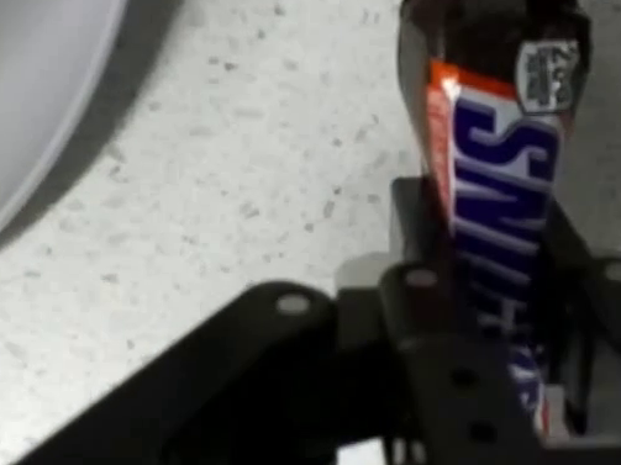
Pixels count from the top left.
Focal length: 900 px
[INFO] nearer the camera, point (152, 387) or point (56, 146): Point (152, 387).
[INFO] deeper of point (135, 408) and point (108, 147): Point (108, 147).
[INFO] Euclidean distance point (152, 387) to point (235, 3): 9.0 cm.
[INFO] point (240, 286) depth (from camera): 20.4 cm.
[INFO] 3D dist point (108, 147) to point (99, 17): 3.6 cm.
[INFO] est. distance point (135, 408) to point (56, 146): 7.8 cm.
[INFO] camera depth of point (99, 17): 15.6 cm.
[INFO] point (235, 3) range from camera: 17.0 cm.
